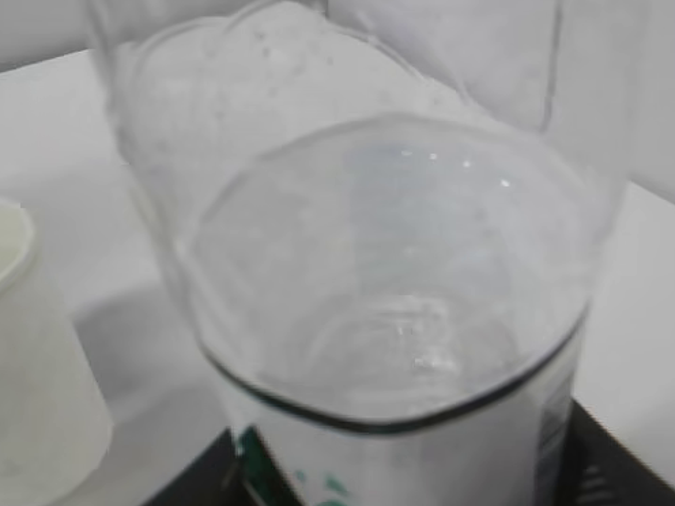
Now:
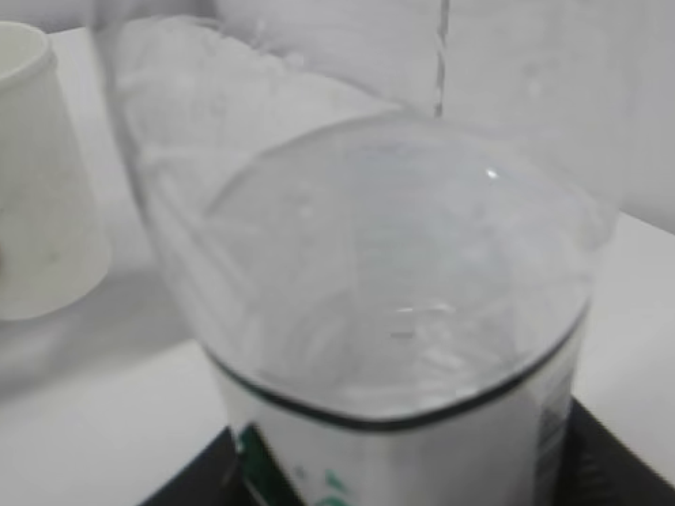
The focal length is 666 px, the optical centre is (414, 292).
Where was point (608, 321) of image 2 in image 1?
[667, 401]
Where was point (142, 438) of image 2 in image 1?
out of view
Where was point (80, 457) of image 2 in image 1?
out of view
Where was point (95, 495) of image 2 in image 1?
out of view
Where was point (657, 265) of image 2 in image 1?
out of view
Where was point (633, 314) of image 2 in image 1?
out of view
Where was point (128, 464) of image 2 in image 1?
out of view
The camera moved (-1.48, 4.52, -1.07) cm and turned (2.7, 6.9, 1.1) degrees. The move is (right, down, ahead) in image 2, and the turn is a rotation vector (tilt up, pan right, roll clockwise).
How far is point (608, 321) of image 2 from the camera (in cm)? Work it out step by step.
In image 1: (667, 401)
Lens distortion: small
Corrected for the turn = (667, 401) rotated by (-2.7, -6.9, -1.1) degrees = (583, 425)
Shift in y = 425 − 321 = 104 px
Pixels from centre = 425 − 292 = 133 px
Depth = (focal length × move down − pixels from centre × move ahead) / shift = (666 × 4.52 − 133 × (-1.07)) / 104 = (3010.32 − (-142.31)) / 104 = 3152.63 / 104 = 30.3 cm
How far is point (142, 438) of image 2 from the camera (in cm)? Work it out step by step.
In image 1: out of view, so can't triangulate
Estimated depth ≈ 25.1 cm
